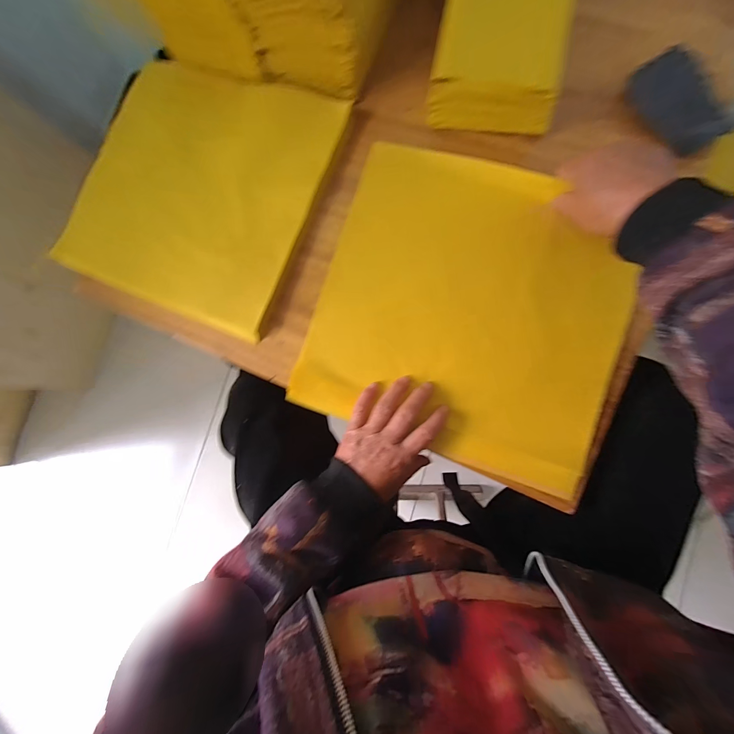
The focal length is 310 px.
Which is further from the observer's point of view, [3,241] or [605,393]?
[3,241]

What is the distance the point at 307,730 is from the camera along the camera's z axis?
0.512ft

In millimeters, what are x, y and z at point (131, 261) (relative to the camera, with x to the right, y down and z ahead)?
(-298, -133, 393)

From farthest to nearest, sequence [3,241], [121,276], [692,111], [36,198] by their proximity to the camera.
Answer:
[36,198]
[3,241]
[121,276]
[692,111]

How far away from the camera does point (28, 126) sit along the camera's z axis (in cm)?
80.7

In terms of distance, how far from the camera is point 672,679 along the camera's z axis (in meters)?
0.144

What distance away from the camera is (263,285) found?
1.226 feet

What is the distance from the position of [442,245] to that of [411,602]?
1.112 ft

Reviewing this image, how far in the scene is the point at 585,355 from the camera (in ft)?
1.038

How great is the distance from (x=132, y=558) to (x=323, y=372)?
5.211 feet

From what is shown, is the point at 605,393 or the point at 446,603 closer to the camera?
the point at 446,603

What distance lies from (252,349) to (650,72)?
52.0cm

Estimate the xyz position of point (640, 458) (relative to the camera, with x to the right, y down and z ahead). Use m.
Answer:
(0.306, 0.103, 0.349)

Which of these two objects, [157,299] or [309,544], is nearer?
[309,544]

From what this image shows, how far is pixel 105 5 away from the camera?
996 mm

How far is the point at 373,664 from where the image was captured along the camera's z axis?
0.193 meters

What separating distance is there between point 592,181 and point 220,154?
412 mm

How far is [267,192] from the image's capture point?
1.259ft

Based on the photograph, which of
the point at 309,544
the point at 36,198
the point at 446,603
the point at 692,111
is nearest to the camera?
the point at 446,603

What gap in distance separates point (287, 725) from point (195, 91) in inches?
24.41

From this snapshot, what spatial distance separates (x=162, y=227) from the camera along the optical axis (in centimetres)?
38.8

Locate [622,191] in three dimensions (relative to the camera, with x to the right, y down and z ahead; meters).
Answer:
(0.207, -0.142, 0.252)

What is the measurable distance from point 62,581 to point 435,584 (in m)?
1.573
